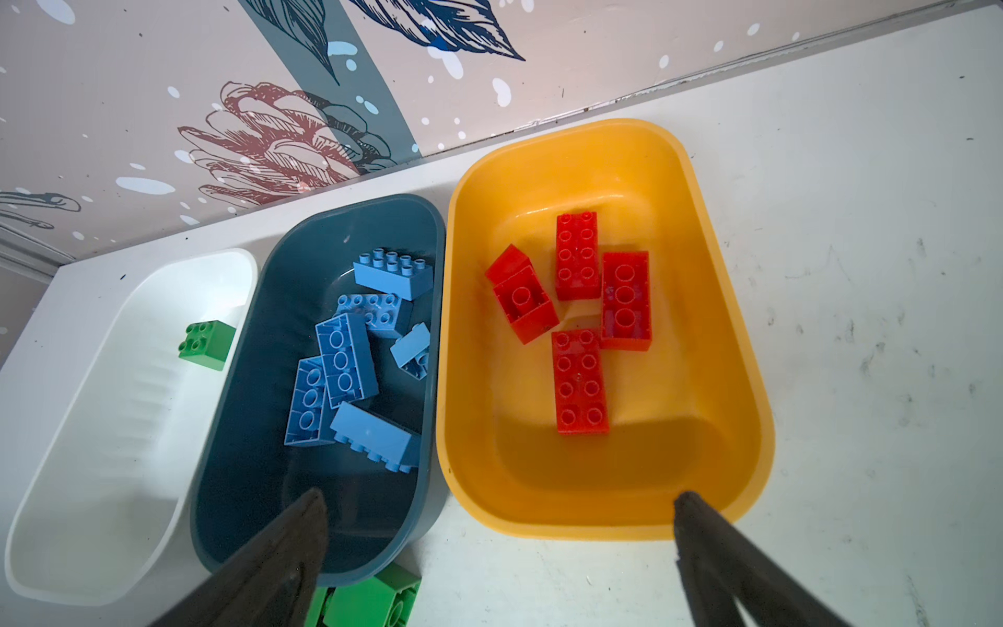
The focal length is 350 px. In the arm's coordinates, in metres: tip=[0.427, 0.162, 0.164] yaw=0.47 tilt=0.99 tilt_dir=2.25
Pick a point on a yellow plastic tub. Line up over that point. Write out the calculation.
Yellow plastic tub: at (538, 482)
Where the gripper would land: (557, 509)
Error right in the picture ≈ -0.017 m
Error up in the picture ≈ 0.014 m
Picture right, in the arm's axes = (cos(yaw), sin(yaw)) = (cos(0.47), sin(0.47)) = (0.892, 0.453)
Picture up, in the arm's axes = (-sin(yaw), cos(yaw)) = (-0.453, 0.892)
Move = error right × picture right + error up × picture up = -0.017 × (0.892, 0.453) + 0.014 × (-0.453, 0.892) = (-0.022, 0.005) m
Goal = tip + move = (0.427, 0.162) + (-0.022, 0.005) = (0.405, 0.167) m
Distance to move = √((-0.022)² + 0.005²) = 0.023 m
Lined up to begin with (within 0.02 m)? 0.023 ≥ 0.02, so no
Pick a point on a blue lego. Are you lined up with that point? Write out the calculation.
Blue lego: at (392, 273)
Where the gripper would land: (557, 509)
Error right in the picture ≈ -0.125 m
Error up in the picture ≈ 0.164 m
Picture right, in the arm's axes = (cos(yaw), sin(yaw)) = (cos(0.47), sin(0.47)) = (0.892, 0.453)
Picture up, in the arm's axes = (-sin(yaw), cos(yaw)) = (-0.453, 0.892)
Move = error right × picture right + error up × picture up = -0.125 × (0.892, 0.453) + 0.164 × (-0.453, 0.892) = (-0.186, 0.090) m
Goal = tip + move = (0.427, 0.162) + (-0.186, 0.090) = (0.241, 0.252) m
Distance to move = √((-0.186)² + 0.090²) = 0.207 m
Lined up (within 0.02 m)? 0.207 ≥ 0.02, so no
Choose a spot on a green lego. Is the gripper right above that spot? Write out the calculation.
Green lego: at (207, 343)
Where the gripper would land: (557, 509)
Error right in the picture ≈ -0.301 m
Error up in the picture ≈ 0.124 m
Picture right, in the arm's axes = (cos(yaw), sin(yaw)) = (cos(0.47), sin(0.47)) = (0.892, 0.453)
Picture up, in the arm's axes = (-sin(yaw), cos(yaw)) = (-0.453, 0.892)
Move = error right × picture right + error up × picture up = -0.301 × (0.892, 0.453) + 0.124 × (-0.453, 0.892) = (-0.325, -0.026) m
Goal = tip + move = (0.427, 0.162) + (-0.325, -0.026) = (0.102, 0.136) m
Distance to move = √((-0.325)² + (-0.026)²) = 0.326 m
Lined up (within 0.02 m)? 0.326 ≥ 0.02, so no
